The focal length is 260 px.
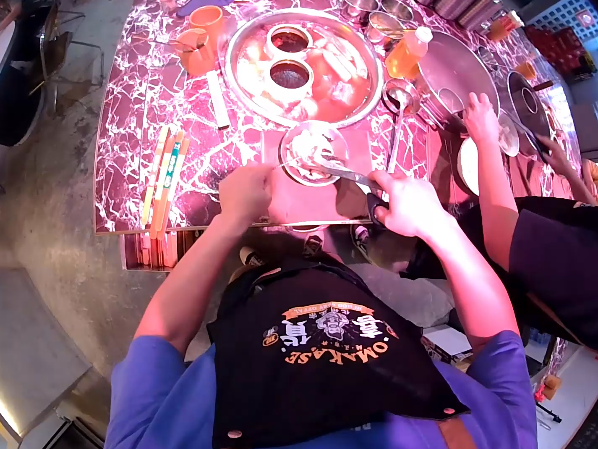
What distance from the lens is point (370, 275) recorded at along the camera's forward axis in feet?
4.77

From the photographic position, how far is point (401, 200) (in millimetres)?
348

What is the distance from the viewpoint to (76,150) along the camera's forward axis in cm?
138.7

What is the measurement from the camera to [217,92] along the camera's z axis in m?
0.53

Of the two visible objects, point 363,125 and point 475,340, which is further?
point 363,125

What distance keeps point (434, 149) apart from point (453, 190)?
133mm

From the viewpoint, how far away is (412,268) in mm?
727

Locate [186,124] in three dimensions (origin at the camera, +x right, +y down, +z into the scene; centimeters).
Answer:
(-27.8, -25.8, 57.1)

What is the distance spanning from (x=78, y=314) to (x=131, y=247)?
1.21 m

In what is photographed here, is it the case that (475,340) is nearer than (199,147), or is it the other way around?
(475,340)

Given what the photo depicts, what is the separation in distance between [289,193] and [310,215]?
0.07 m

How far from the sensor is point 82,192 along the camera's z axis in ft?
4.24

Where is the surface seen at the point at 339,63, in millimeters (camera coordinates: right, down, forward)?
(131, -476, 650)

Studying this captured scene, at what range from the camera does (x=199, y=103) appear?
576 millimetres

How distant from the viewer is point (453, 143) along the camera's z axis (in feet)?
2.17

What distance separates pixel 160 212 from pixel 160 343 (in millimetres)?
370

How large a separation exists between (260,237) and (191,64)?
1.00 meters

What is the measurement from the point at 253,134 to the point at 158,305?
0.45m

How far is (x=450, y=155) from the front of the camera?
0.67m

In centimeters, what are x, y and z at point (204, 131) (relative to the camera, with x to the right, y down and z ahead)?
(-22.9, -23.4, 57.9)
